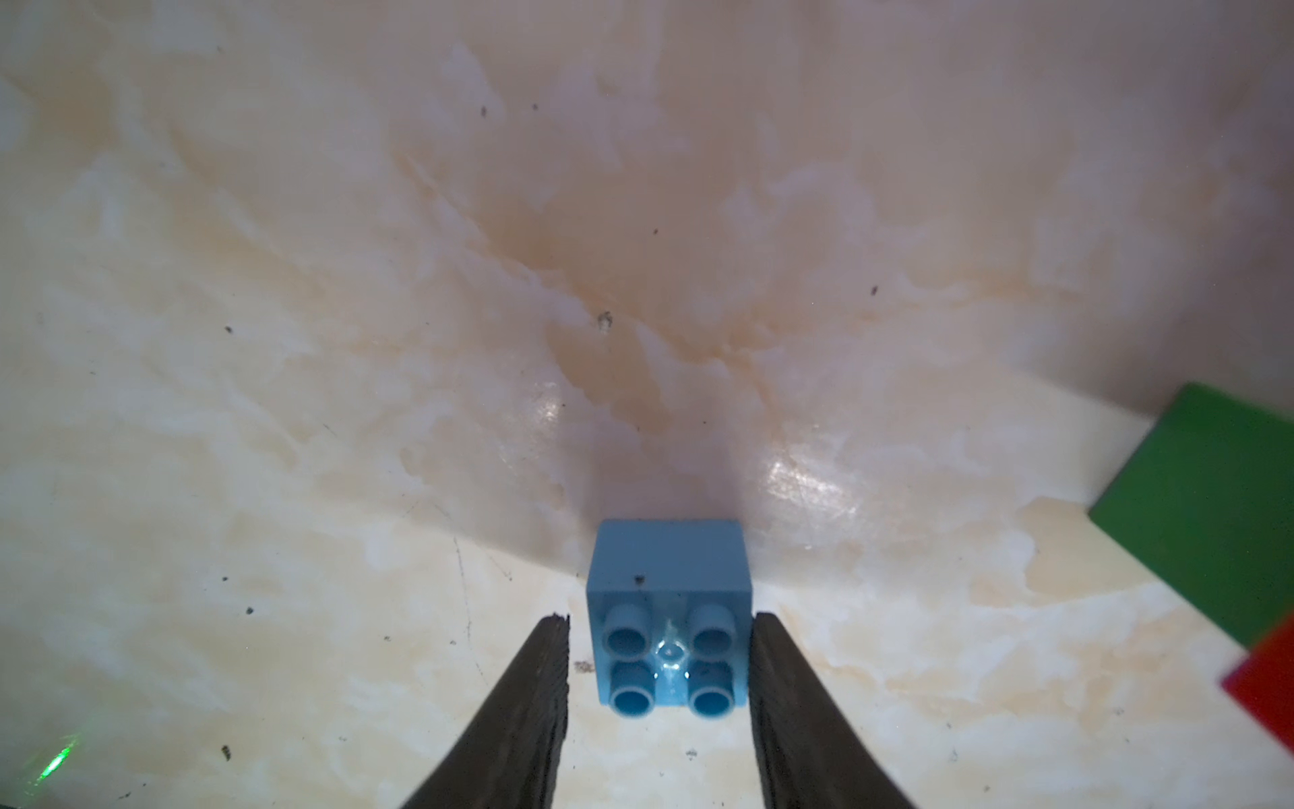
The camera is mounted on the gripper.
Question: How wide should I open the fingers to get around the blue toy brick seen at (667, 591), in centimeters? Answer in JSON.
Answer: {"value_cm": 3.0}

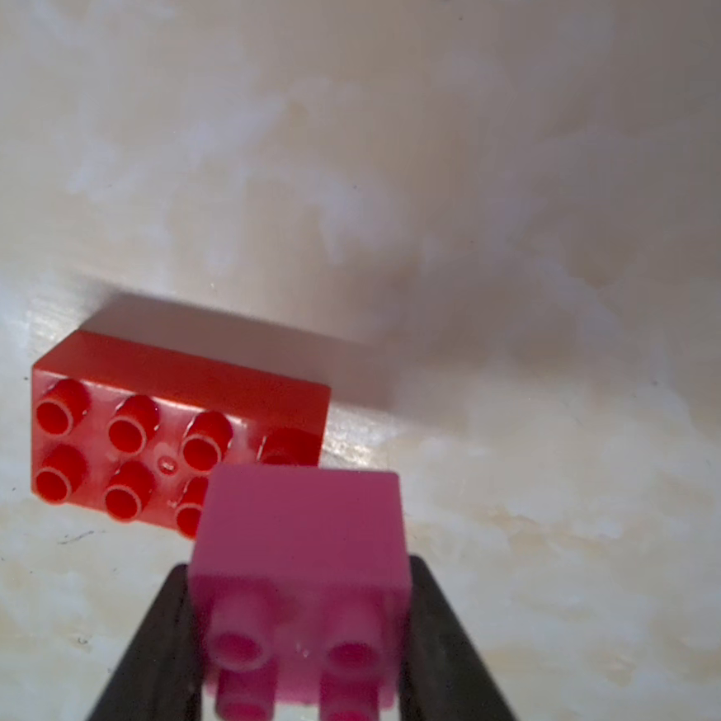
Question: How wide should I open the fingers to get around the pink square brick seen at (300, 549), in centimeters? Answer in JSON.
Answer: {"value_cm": 3.1}

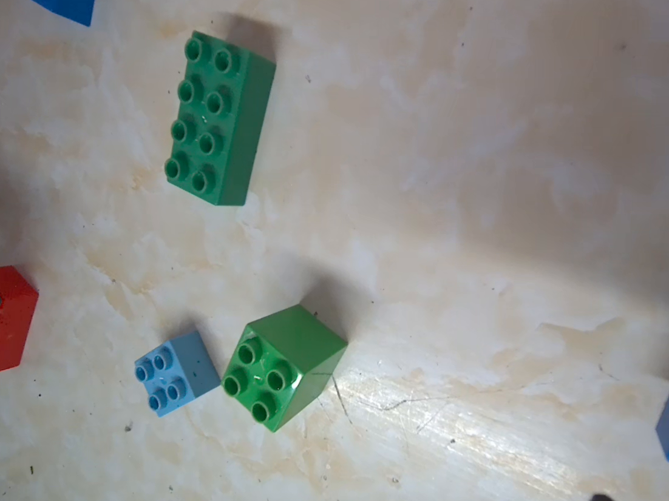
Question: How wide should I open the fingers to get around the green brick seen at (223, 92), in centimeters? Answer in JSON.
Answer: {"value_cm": 3.7}

